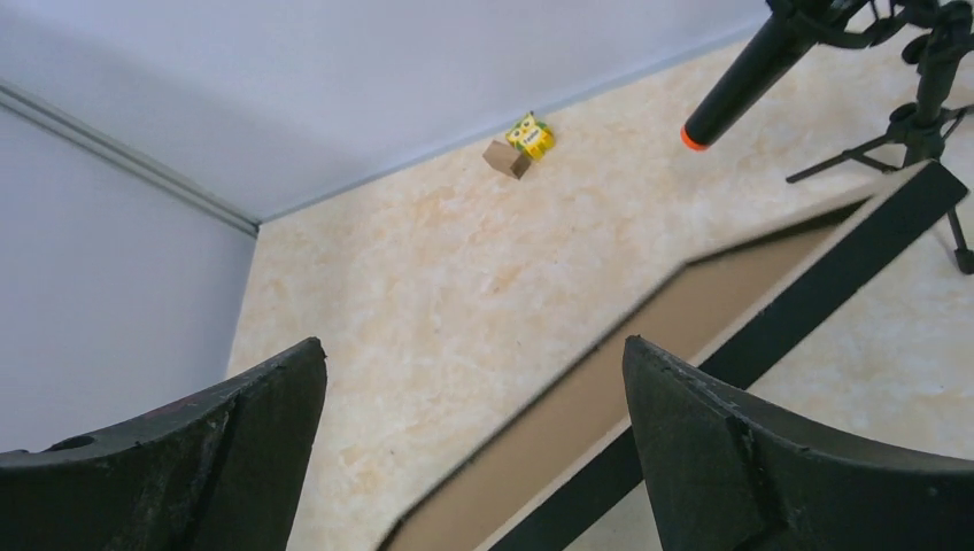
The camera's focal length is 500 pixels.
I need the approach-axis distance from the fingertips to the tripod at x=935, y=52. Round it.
24 centimeters
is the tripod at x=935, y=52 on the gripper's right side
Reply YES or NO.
YES
